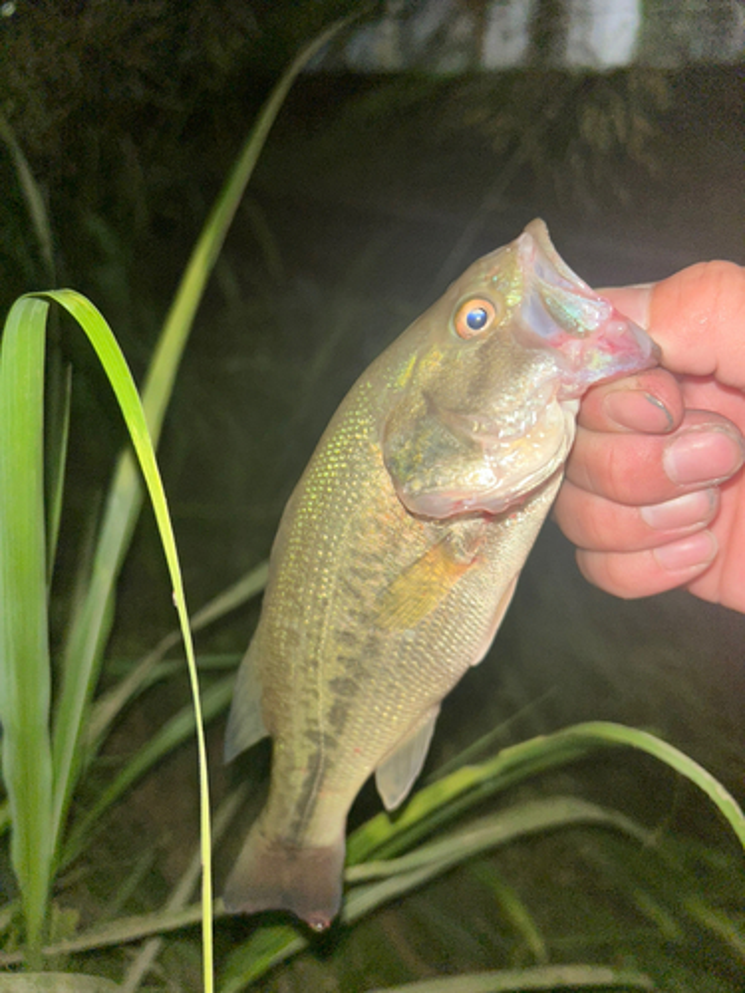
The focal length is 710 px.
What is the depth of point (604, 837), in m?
0.298
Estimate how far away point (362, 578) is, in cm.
24.4
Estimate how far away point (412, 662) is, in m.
0.251
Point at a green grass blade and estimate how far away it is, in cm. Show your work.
Pixel: (126, 471)
Endpoints: (60, 835), (334, 24)
Apparent span = sqrt((334 - 60)**2 + (835 - 24)**2) = 856 px
Real span ~ 30.0 cm
Distance from the camera = focal length * real span / apparent span = 710 * 30.0 / 856 = 24.9 cm
